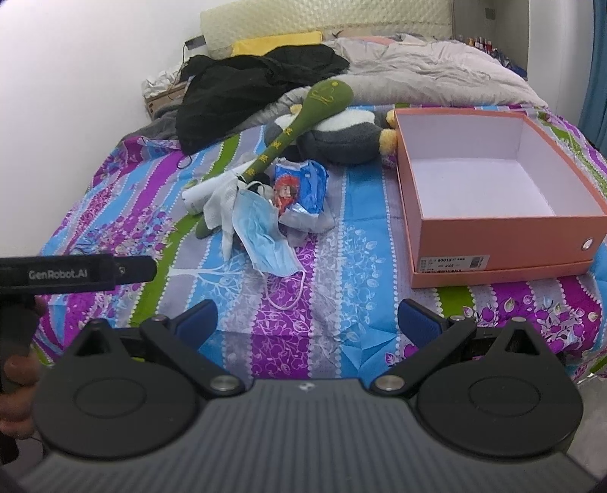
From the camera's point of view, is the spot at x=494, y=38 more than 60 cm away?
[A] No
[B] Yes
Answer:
B
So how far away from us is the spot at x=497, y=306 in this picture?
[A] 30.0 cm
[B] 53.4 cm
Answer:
A
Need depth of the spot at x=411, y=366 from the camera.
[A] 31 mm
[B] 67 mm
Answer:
B
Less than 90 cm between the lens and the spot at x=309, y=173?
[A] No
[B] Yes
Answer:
B
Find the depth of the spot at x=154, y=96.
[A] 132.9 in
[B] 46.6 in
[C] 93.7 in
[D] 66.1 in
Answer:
D
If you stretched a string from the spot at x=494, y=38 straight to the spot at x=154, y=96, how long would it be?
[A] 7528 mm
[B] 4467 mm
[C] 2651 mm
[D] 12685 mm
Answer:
C
